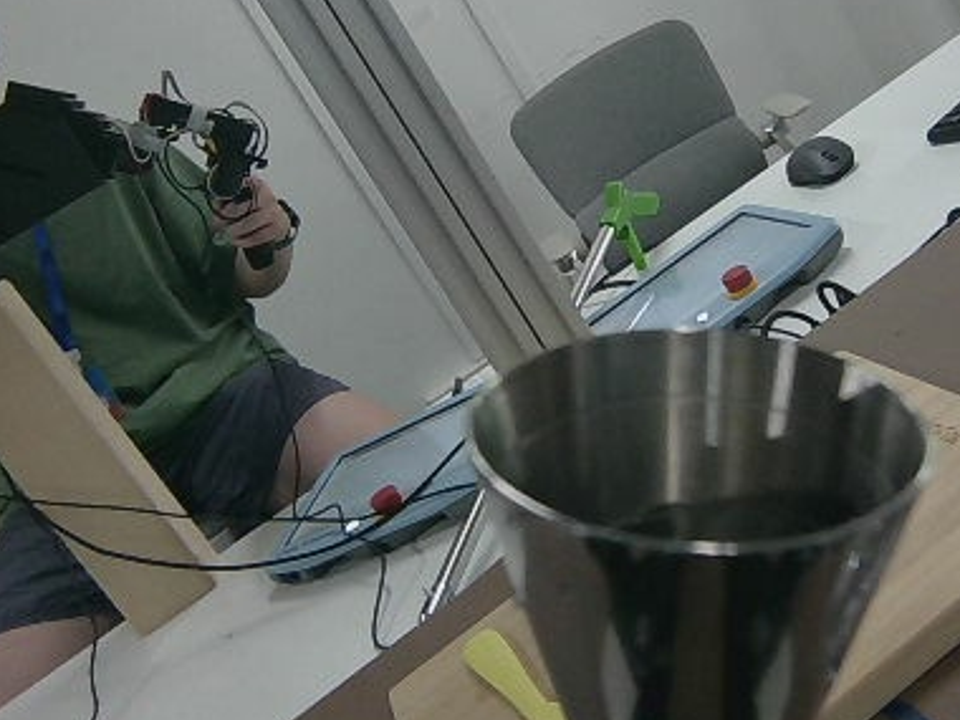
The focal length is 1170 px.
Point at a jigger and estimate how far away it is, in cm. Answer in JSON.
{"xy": [701, 491], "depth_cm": 20.0}
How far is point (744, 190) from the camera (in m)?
1.503
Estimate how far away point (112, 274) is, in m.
1.617
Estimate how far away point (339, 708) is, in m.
0.688
